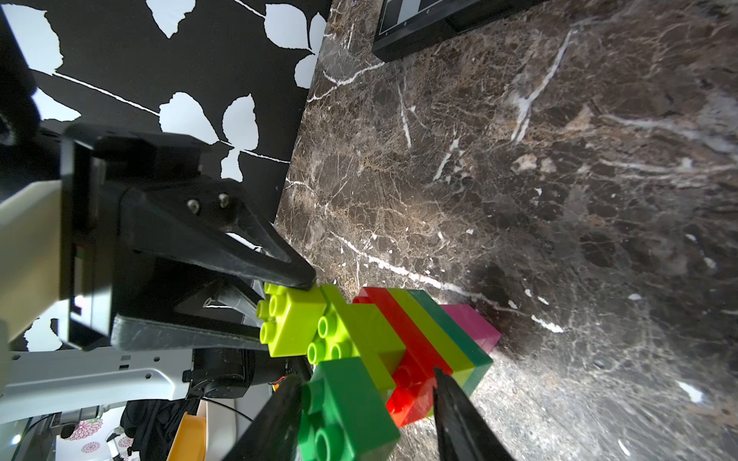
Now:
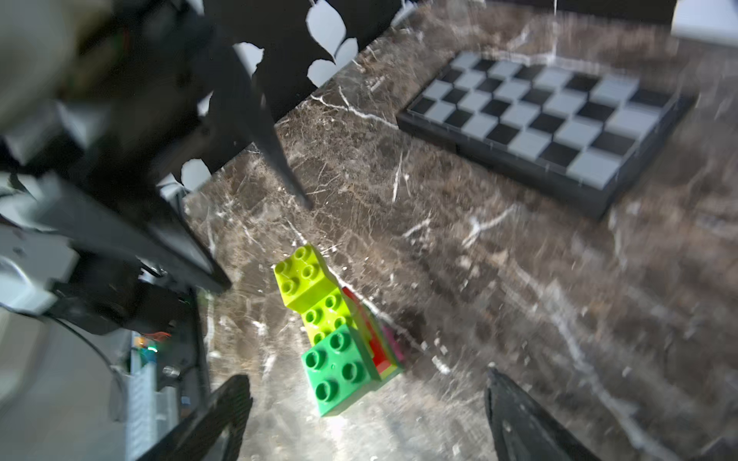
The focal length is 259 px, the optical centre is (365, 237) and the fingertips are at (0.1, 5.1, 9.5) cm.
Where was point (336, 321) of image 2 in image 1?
[333, 352]
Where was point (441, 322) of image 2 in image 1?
[525, 263]
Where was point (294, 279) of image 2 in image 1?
[272, 319]
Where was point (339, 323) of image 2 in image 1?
[337, 354]
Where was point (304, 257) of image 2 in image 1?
[273, 291]
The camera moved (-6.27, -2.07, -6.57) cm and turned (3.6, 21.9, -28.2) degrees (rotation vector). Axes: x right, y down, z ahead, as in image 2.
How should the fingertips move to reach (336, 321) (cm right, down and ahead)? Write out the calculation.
Same point in image 1: (333, 352)
Lens distortion: small
Without the rotation = (333, 352) rotated by (-3.6, -21.9, 28.2) degrees = (152, 332)
Disparity in x = 152 - 336 = -184 px
Pixels from centre = 152 - 365 = -213 px
Depth = (focal length × move right - pixels from centre × move ahead) / disparity = (259 × (-6.27) - (-213) × (-6.57)) / (-184) = (-1623.93 - 1399.41) / (-184) = -3023.34 / (-184) = 16.4 cm
Right of the camera ≈ -1.8 cm
Down from the camera ≈ 5.0 cm
From the fingertips = (right, down, depth) - fingertips = (-1.8, 5.0, 16.4) - (0.1, 5.1, 9.5) = (-1.9, -0.1, 6.9) cm
Between the fingers? no
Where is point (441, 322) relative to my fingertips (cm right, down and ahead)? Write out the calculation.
Same point in image 1: (525, 263)
Lens distortion: small
Without the rotation = (525, 263) rotated by (-3.6, -21.9, 28.2) degrees = (384, 317)
Disparity in x = 384 - 441 = -57 px
Pixels from centre = 384 - 365 = 19 px
Depth = (focal length × move right - pixels from centre × move ahead) / disparity = (259 × (-6.27) - 19 × (-6.57)) / (-57) = (-1623.93 - (-124.83)) / (-57) = -1499.1 / (-57) = 26.3 cm
Right of the camera ≈ 7.8 cm
Down from the camera ≈ 8.1 cm
From the fingertips = (right, down, depth) - fingertips = (7.8, 8.1, 26.3) - (0.1, 5.1, 9.5) = (7.7, 3.0, 16.8) cm
Between the fingers? no
